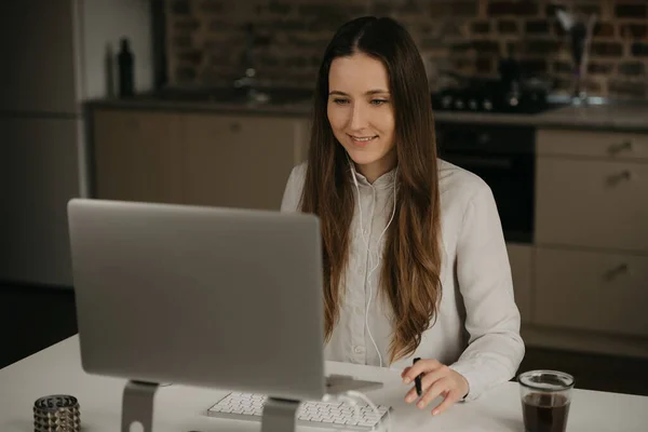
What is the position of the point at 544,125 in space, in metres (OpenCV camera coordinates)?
(0.81, -0.33, 3.97)

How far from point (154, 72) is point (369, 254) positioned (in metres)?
3.19

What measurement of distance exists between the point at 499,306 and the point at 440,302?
0.46ft

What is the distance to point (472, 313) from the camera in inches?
82.0

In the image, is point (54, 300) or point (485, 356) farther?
point (54, 300)

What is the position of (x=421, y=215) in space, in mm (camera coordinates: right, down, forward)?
(193, -1, 2139)

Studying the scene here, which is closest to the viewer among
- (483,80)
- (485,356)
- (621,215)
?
(485,356)

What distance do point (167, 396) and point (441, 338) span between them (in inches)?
24.1

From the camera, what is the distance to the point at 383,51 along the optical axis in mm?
2076

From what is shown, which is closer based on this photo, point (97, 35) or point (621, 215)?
point (621, 215)

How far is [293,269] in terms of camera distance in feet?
4.51

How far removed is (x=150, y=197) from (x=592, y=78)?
6.40 ft

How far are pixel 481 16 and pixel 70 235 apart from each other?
11.2 feet

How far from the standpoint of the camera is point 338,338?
2.23 meters

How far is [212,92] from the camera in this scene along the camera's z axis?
5129 millimetres

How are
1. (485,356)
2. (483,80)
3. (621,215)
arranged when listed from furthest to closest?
1. (483,80)
2. (621,215)
3. (485,356)

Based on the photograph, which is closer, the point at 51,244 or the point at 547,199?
the point at 547,199

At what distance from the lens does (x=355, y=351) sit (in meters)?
2.21

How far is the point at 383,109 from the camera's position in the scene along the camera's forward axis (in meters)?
2.09

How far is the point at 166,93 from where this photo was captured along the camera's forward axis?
16.6 ft

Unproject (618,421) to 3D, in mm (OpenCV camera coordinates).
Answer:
(467, 326, 1715)

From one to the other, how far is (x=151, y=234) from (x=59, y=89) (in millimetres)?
3476

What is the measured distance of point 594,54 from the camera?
4453 mm
